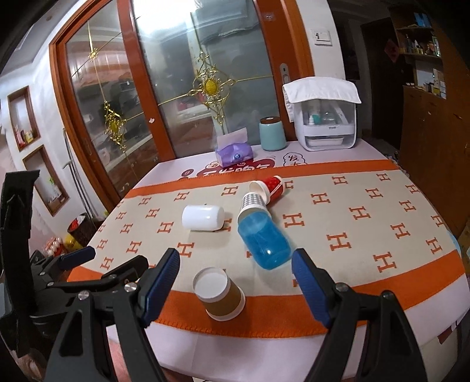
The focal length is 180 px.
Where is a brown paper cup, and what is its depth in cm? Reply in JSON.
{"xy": [222, 298], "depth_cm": 22.3}
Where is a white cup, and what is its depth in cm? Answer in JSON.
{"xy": [198, 218], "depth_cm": 41.6}
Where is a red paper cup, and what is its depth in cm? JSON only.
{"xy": [270, 189], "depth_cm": 43.7}
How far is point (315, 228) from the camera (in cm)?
36.9
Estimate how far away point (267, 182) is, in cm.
44.6
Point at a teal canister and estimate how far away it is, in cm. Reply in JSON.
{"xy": [271, 129], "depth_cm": 68.6}
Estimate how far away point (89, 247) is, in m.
0.17
